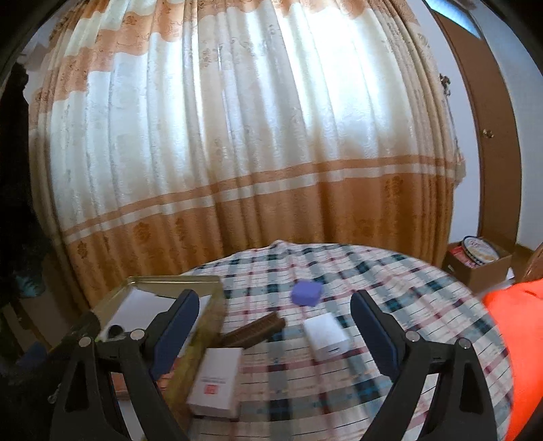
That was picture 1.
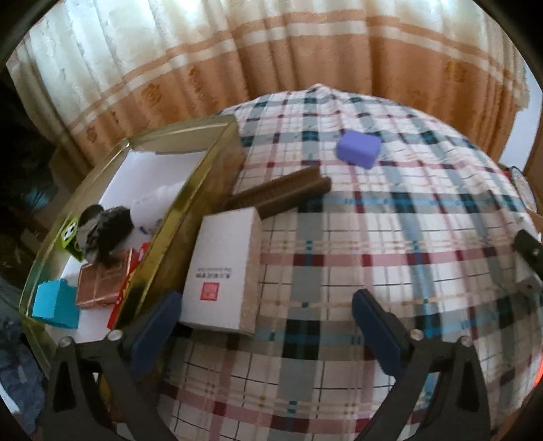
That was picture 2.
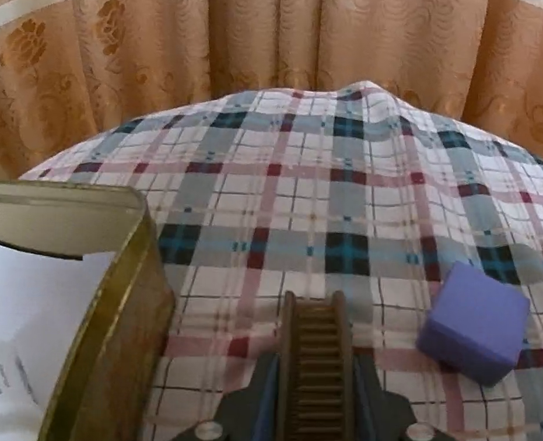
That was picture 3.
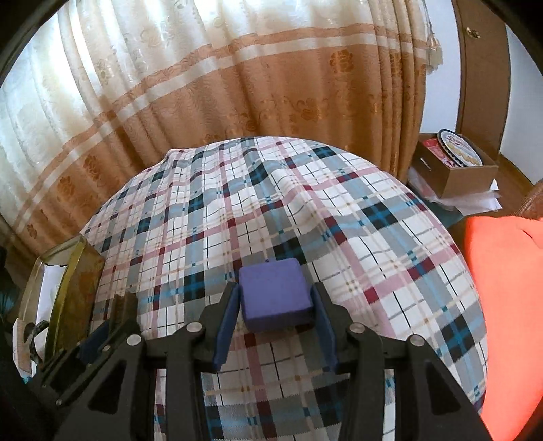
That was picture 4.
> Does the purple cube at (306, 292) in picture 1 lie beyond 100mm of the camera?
yes
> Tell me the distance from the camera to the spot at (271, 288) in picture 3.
About 149mm from the camera.
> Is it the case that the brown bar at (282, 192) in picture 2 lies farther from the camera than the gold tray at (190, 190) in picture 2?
yes
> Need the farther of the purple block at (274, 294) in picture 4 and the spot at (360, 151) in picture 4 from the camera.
The spot at (360, 151) in picture 4, by depth.
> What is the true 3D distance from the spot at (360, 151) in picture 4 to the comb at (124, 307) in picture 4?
My estimate is 729mm.
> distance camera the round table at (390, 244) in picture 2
About 129mm from the camera.
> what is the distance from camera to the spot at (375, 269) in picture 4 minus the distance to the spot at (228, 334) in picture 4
40mm behind.
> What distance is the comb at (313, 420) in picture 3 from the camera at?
Estimated at 92mm.
